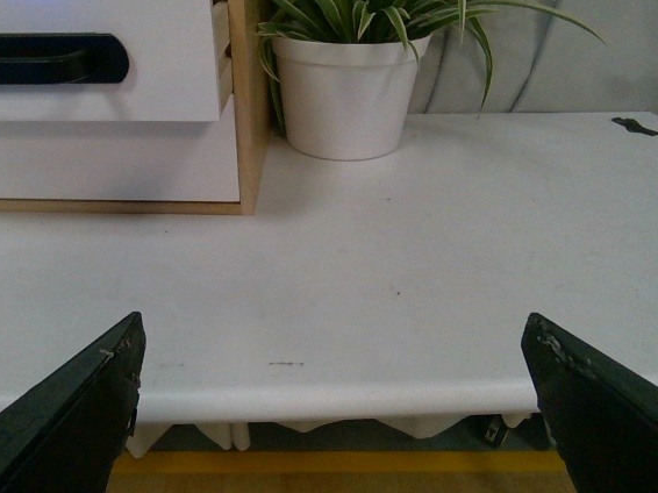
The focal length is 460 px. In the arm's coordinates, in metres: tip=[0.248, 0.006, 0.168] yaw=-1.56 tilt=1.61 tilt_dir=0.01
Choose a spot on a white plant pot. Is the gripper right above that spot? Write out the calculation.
White plant pot: at (347, 92)
Going straight down, the gripper lands: below the image
Error right in the image ≈ 0.055 m
Error up in the image ≈ 0.412 m
Image right, in the arm's axes = (cos(yaw), sin(yaw)) = (cos(-1.56), sin(-1.56)) = (0.011, -1.000)
Image up, in the arm's axes = (-sin(yaw), cos(yaw)) = (1.000, 0.011)
Move = error right × image right + error up × image up = 0.055 × (0.011, -1.000) + 0.412 × (1.000, 0.011) = (0.413, -0.050) m
Target = tip + move = (0.248, 0.006) + (0.413, -0.050) = (0.661, -0.044) m
Distance to move = √(0.413² + (-0.050)²) = 0.416 m
Lined up (within 0.02 m)? 0.416 ≥ 0.02, so no
